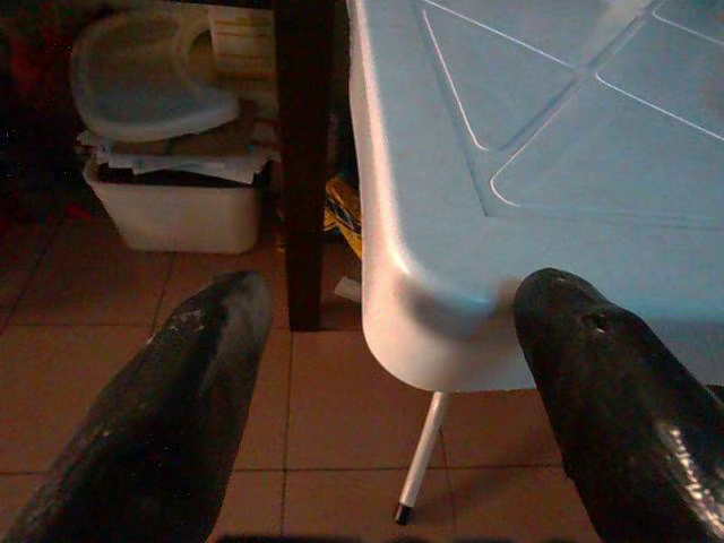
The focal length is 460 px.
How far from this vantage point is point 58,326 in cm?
81.4

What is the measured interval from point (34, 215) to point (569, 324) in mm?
1112

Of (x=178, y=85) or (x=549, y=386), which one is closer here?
(x=549, y=386)

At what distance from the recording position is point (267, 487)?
2.345ft

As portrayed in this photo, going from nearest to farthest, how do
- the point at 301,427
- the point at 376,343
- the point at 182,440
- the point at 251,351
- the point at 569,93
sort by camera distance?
the point at 182,440 < the point at 251,351 < the point at 376,343 < the point at 569,93 < the point at 301,427

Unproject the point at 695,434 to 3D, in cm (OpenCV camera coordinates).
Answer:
(4.0, 2.0, 5.5)

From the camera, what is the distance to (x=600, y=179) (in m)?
0.139

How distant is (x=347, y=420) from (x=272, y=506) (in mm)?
178

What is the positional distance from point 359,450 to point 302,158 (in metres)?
0.483

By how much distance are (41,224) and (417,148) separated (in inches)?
40.46

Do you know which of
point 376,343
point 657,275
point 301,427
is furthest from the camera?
point 301,427

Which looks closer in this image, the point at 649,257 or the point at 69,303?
the point at 649,257

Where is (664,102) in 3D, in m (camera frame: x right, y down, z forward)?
(0.116, -0.066, 0.178)

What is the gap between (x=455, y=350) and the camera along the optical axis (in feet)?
0.383

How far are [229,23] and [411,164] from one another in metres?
0.898

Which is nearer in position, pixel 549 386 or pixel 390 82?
pixel 549 386

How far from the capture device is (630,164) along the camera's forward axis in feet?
0.479

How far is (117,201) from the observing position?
874 millimetres

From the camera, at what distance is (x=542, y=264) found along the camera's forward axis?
0.367 feet

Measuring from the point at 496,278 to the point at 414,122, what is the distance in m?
0.061

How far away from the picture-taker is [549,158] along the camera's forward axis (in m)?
0.142

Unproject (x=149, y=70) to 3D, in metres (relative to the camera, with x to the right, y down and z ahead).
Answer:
(-0.426, -0.393, 0.901)

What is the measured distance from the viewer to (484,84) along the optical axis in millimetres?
168
